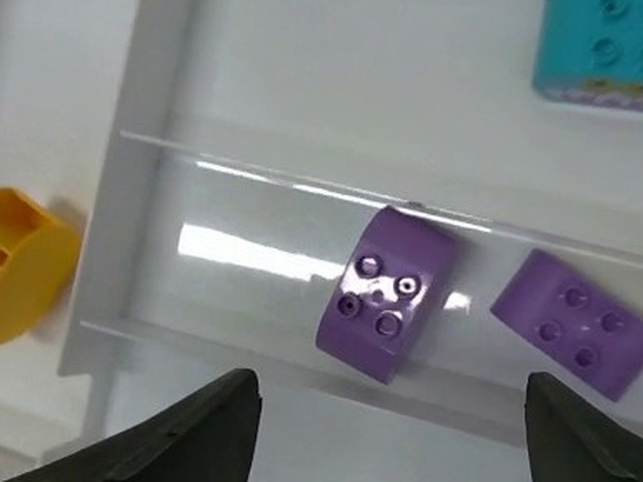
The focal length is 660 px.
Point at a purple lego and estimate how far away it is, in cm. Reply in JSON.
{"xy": [550, 304], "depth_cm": 24.6}
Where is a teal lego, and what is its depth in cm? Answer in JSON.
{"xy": [620, 45], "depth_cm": 22.0}
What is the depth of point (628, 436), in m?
0.10
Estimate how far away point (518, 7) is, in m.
0.27
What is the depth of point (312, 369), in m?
0.28
